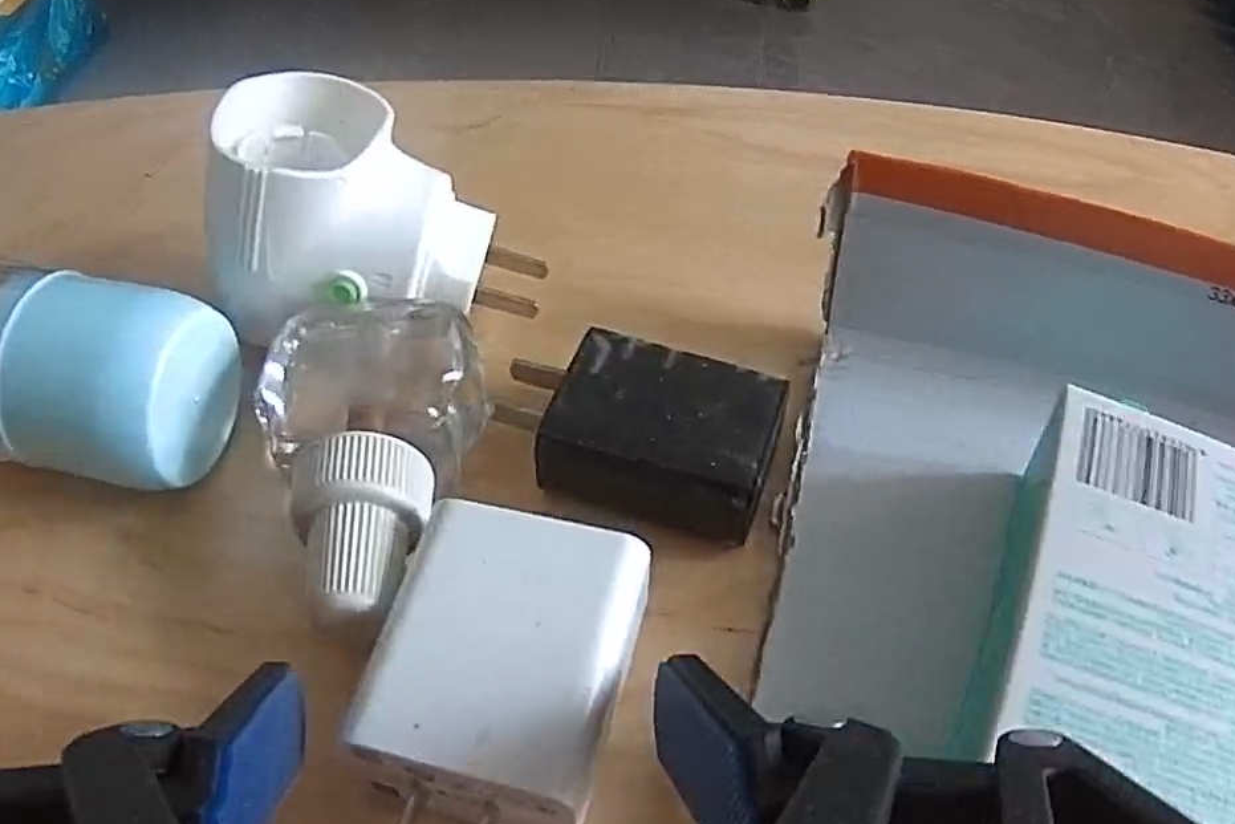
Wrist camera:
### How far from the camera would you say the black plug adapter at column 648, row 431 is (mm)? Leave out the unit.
185

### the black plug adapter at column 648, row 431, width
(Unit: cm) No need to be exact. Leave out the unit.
4

